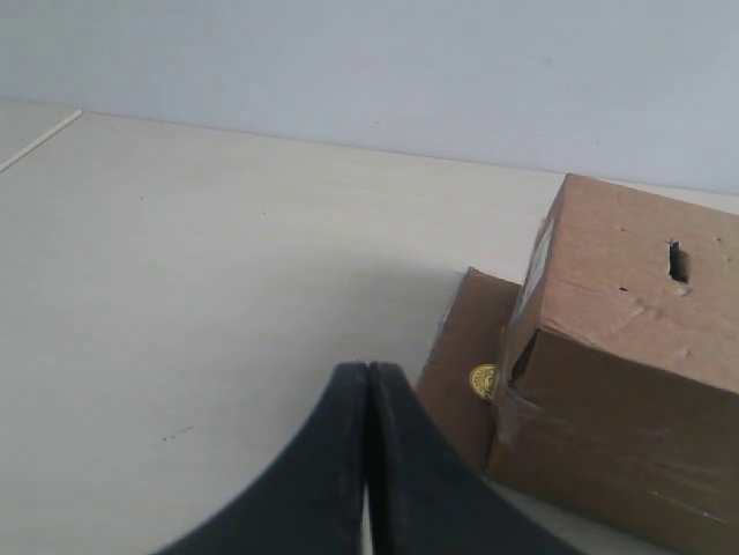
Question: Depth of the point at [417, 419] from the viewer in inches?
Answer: 3.6 inches

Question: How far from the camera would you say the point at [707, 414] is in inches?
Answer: 9.9 inches

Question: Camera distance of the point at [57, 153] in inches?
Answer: 23.5 inches

